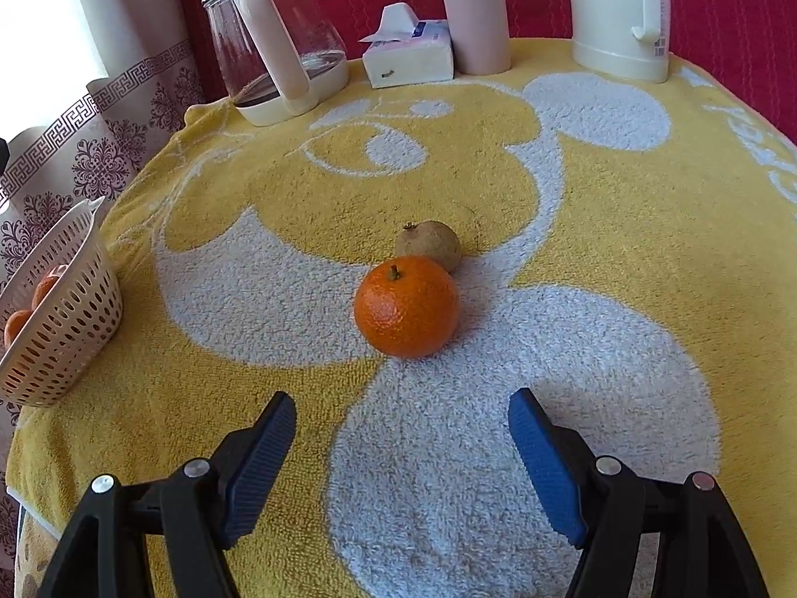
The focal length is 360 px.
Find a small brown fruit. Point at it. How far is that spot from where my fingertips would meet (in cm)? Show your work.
Where the fingertips would meet: pixel (405, 399), depth ≈ 12.9 cm
Small brown fruit: pixel (429, 245), depth ≈ 15.0 cm
Forward = object depth - fingertip depth = 15.0 - 12.9 = 2.1 cm
Right of the fingertips ≈ 1.0 cm
Down from the fingertips ≈ -6.0 cm
Straight-line distance = √(forward² + right² + down²) = √(2.1² + 1.0² + (-6.0)²) = 6.4 cm
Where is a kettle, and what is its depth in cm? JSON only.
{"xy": [272, 45], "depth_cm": 24.5}
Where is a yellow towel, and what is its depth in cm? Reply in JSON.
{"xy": [608, 220], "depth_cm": 16.3}
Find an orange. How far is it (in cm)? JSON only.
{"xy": [406, 307], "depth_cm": 12.4}
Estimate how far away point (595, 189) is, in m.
0.179
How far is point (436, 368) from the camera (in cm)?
13.8
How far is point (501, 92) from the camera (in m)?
0.268
